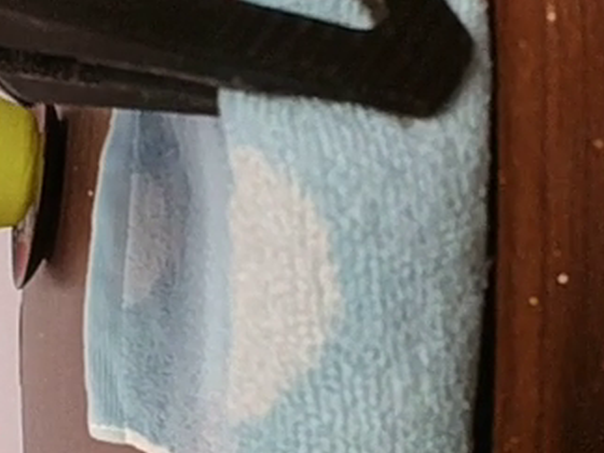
Pixel column 580, row 34: more than 4 centimetres from the lens or not? (Y/N) Y
Pixel column 347, row 383 is how far from the camera in centimetres? 8.4 centimetres
Which of pixel column 366, row 13 and pixel column 32, row 200 is the camera farther from? pixel column 32, row 200
Need depth of pixel column 297, row 250 from the camera. (in centimetres) 8.7 centimetres
Where along the depth axis is pixel column 427, row 409, counting from the camera in centimetres? 8.4 centimetres
Work out how far pixel column 332, row 82 is from the camera's viewpoint. (in centimetres) 8.6 centimetres
